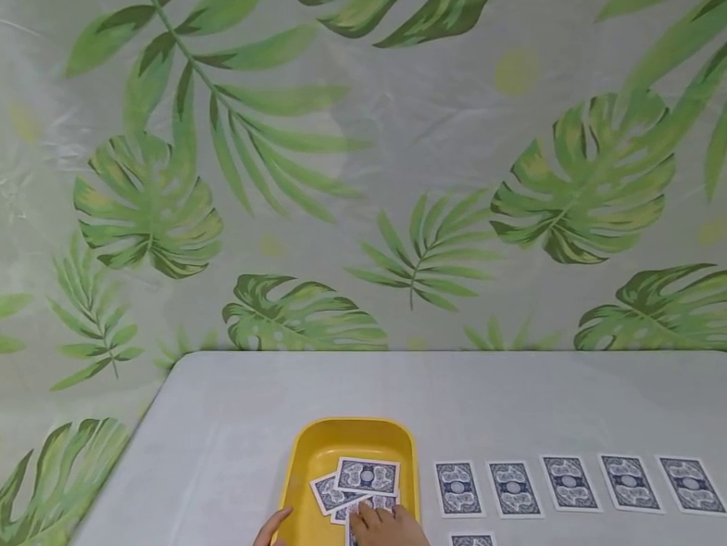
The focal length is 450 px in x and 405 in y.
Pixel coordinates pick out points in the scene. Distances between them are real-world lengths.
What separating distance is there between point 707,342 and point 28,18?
1.090 meters

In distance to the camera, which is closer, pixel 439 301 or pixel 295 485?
pixel 295 485

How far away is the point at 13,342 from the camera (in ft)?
1.427

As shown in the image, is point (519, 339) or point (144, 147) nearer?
point (144, 147)

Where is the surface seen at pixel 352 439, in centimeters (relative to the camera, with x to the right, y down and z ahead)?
(-1.6, 25.5, 60.6)

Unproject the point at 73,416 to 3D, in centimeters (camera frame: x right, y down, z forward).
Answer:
(-36.0, 19.7, 52.5)

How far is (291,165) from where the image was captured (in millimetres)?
616

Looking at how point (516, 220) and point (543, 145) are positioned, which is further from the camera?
point (516, 220)

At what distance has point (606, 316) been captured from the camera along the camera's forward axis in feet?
2.455

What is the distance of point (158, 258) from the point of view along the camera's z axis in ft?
2.345

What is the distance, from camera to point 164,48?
53.6 centimetres

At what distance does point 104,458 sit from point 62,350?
8.20 inches

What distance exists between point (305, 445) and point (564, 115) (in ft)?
1.902

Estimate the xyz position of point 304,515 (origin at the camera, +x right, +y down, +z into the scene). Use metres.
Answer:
(-0.075, 0.344, 0.550)

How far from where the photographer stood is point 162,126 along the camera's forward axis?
1.899 feet

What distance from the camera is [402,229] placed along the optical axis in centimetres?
66.0

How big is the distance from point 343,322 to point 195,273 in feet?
0.891

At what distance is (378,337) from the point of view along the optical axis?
0.814m

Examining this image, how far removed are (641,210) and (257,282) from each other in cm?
57.7

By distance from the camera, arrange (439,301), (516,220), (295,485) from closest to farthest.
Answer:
(295,485)
(516,220)
(439,301)

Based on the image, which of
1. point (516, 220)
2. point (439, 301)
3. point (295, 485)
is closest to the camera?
point (295, 485)

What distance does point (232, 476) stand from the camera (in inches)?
23.72

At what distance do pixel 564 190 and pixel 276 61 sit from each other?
41.8 centimetres
